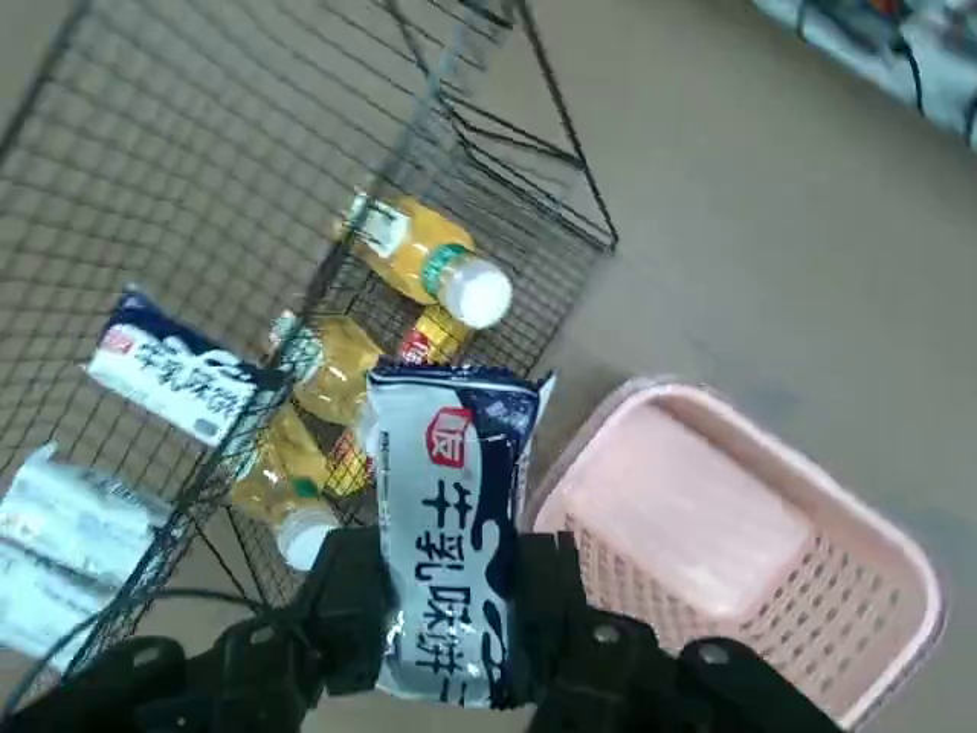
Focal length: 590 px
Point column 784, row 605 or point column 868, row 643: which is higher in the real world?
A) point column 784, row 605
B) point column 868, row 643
B) point column 868, row 643
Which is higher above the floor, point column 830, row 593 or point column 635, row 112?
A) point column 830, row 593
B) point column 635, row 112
A) point column 830, row 593
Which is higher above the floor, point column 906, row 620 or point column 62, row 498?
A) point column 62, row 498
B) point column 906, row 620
A) point column 62, row 498
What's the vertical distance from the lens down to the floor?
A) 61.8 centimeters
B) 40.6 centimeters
A) 61.8 centimeters
